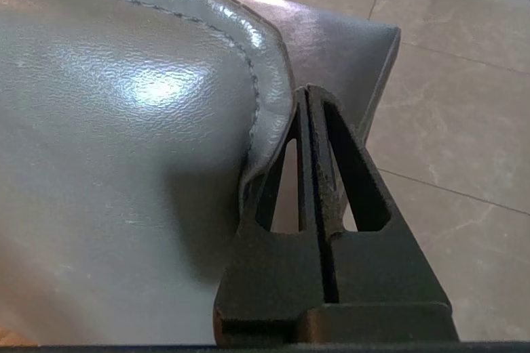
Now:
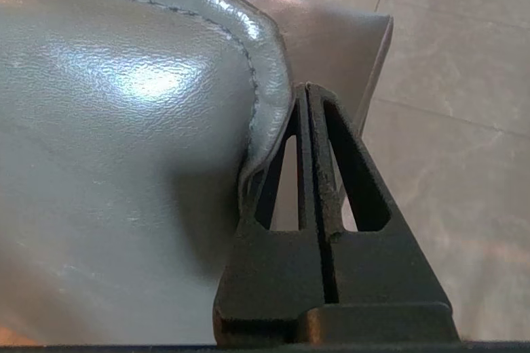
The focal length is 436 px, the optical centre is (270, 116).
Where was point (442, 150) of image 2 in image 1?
[423, 229]
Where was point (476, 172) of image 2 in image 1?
[461, 259]
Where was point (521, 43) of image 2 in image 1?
[518, 90]
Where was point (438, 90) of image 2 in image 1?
[422, 150]
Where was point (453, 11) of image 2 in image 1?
[443, 49]
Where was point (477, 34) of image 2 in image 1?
[469, 78]
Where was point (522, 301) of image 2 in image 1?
out of view
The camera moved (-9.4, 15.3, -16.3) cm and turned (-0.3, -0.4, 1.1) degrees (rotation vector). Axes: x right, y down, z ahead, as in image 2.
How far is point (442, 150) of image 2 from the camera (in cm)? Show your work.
Same point in image 1: (423, 229)
Lens distortion: small
Corrected for the turn = (423, 229) rotated by (0.3, 0.4, -1.1) degrees = (428, 224)
Parallax in y = 224 - 150 = 74 px
Pixels from centre = 224 - 116 = 108 px
Depth = (focal length · move down - pixels from centre · move ahead) / parallax = (436 · 15.3 - 108 · (-16.3)) / 74 = (6670.8 - (-1760.4)) / 74 = 8431.2 / 74 = 113.9 cm
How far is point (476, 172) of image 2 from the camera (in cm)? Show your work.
Same point in image 1: (461, 259)
Lens distortion: small
Corrected for the turn = (461, 259) rotated by (0.3, 0.4, -1.1) degrees = (467, 253)
Parallax in y = 253 - 172 = 81 px
Pixels from centre = 253 - 116 = 137 px
Depth = (focal length · move down - pixels from centre · move ahead) / parallax = (436 · 15.3 - 137 · (-16.3)) / 81 = (6670.8 - (-2233.1)) / 81 = 8903.9 / 81 = 109.9 cm
